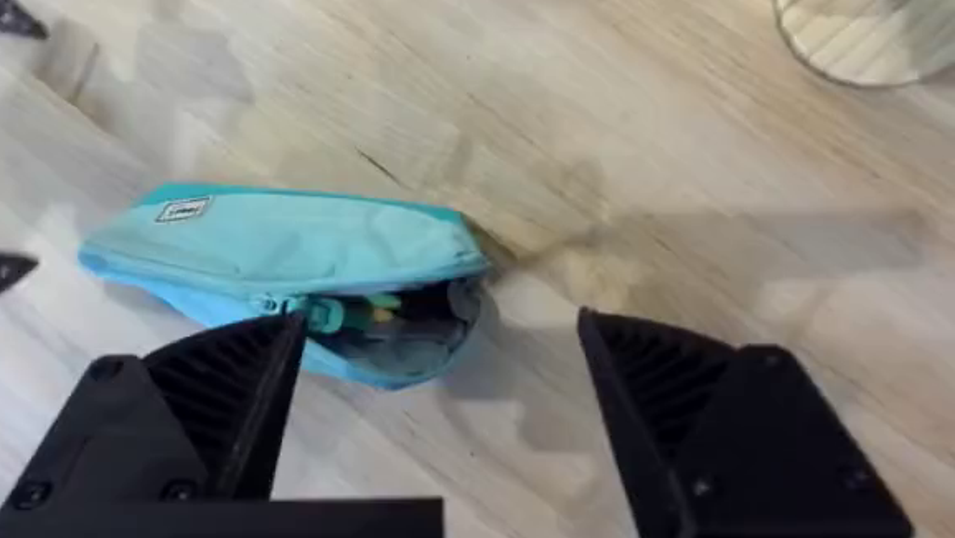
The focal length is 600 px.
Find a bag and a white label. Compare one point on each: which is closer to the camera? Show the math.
Bag: at (241, 251), depth: about 31.2 cm
White label: at (187, 208), depth: about 35.5 cm
Comparison: 31.2 < 35.5
Closer: bag
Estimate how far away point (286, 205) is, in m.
0.336
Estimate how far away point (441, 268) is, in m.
0.281
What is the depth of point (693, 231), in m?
0.332
